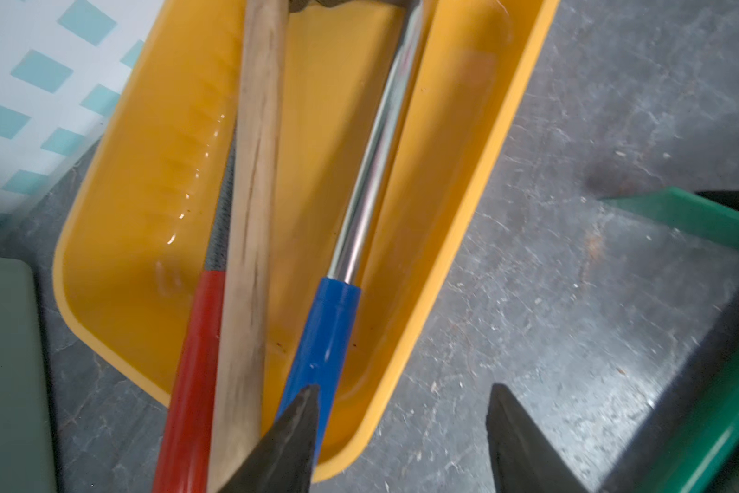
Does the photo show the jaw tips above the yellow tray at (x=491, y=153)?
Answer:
No.
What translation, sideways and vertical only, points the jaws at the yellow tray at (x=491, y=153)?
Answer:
Move 0.049 metres to the right and 0.048 metres up to align with the yellow tray at (x=491, y=153).
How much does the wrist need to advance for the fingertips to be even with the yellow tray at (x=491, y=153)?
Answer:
Around 0.105 metres to go.
